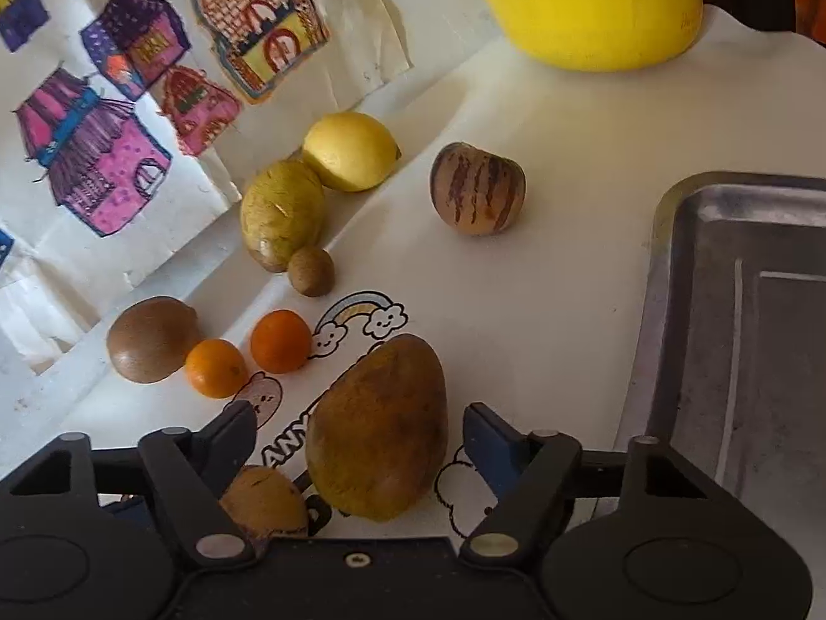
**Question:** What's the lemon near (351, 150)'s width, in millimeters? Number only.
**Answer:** 53

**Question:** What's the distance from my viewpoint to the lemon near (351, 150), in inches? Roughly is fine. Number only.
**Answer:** 11

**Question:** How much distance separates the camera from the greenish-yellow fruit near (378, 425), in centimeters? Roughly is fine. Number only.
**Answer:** 15

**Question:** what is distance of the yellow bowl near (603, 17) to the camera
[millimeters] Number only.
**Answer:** 218

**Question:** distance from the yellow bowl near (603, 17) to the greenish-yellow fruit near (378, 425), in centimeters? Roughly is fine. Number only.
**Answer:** 27

